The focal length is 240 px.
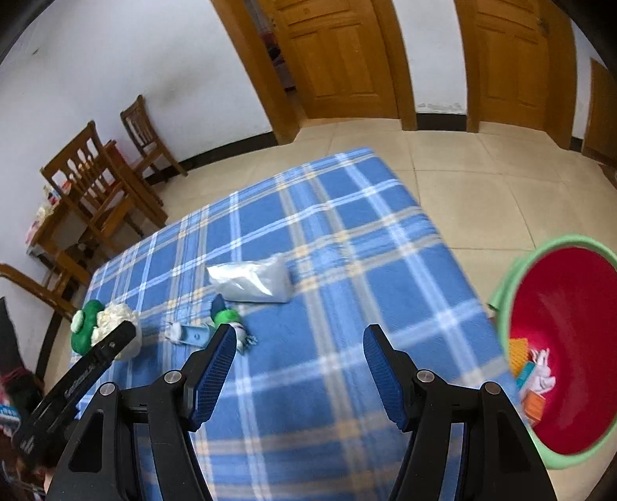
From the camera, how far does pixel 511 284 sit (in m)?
0.175

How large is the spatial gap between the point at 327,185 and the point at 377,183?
56 mm

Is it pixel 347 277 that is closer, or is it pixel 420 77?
pixel 347 277

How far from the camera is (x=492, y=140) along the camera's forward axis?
1.095 m

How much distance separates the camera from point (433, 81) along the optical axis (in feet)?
3.424

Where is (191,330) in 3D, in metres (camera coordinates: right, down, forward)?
(-0.105, 0.071, 0.192)

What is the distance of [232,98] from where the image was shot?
4.653 ft

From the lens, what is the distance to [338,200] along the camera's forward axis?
25.0 centimetres

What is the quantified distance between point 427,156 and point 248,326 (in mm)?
1319

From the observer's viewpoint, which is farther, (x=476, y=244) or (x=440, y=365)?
(x=476, y=244)

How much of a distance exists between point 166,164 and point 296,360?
8.039 feet

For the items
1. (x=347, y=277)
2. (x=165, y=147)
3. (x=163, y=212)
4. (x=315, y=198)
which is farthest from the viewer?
(x=165, y=147)

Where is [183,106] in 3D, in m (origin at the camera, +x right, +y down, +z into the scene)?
(-0.961, -1.143, 1.475)

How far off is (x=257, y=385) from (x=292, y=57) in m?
2.018

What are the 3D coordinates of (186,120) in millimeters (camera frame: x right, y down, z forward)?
(-966, -1070, 1581)

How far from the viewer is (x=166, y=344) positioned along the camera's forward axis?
200 millimetres

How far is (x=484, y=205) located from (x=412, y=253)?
96.8cm

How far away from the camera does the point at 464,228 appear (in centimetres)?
80.8

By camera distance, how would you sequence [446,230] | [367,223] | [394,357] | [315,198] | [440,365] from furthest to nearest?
[446,230] > [315,198] > [367,223] > [440,365] > [394,357]

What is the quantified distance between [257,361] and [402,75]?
1566 mm

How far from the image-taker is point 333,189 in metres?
0.264

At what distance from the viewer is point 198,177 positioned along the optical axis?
1859mm

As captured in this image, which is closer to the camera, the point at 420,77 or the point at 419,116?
the point at 420,77
